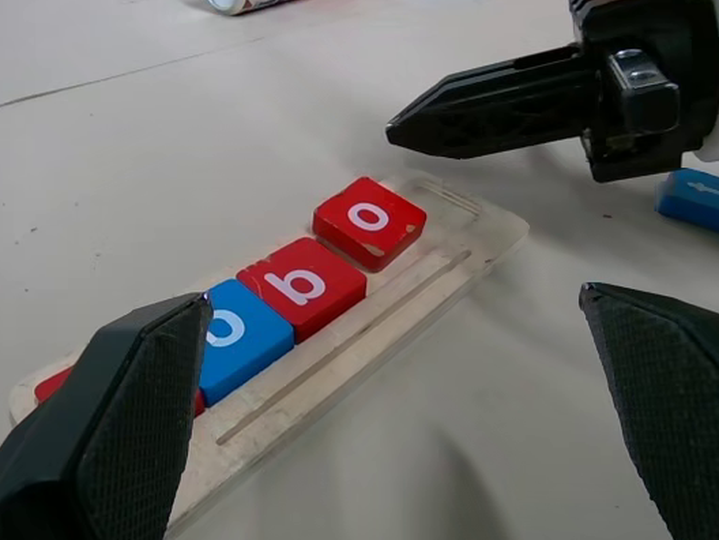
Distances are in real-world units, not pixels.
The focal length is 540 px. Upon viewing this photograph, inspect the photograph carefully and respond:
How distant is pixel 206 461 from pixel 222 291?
0.052 meters

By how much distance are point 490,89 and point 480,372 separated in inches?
3.76

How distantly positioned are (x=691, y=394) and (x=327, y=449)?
8.5cm

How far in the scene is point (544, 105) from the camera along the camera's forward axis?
178mm

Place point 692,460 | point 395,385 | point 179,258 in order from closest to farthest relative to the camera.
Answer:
point 692,460 → point 395,385 → point 179,258

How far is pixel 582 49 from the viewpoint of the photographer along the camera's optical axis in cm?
17.4

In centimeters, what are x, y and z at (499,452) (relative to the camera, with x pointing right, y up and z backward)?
(3.5, -4.5, -13.4)

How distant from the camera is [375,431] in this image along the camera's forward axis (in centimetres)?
13.7

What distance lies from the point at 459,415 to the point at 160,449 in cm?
8.7

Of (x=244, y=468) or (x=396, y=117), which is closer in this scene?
(x=244, y=468)

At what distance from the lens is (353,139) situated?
25.2 cm

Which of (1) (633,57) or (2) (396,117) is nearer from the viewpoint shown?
(1) (633,57)

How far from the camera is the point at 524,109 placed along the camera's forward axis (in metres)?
0.181

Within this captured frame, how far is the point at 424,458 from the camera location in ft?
0.431

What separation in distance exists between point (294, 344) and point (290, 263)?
29 mm

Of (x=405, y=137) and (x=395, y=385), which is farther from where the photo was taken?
(x=405, y=137)

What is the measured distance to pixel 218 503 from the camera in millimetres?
119

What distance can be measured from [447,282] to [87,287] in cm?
11.5

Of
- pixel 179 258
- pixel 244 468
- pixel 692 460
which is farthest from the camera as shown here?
pixel 179 258

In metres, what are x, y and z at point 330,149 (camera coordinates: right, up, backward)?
(-0.013, 0.055, -0.244)

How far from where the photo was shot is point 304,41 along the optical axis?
0.352 metres

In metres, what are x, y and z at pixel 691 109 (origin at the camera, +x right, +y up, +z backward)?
(0.101, 0.049, -0.164)

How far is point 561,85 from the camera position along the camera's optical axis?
0.173 m
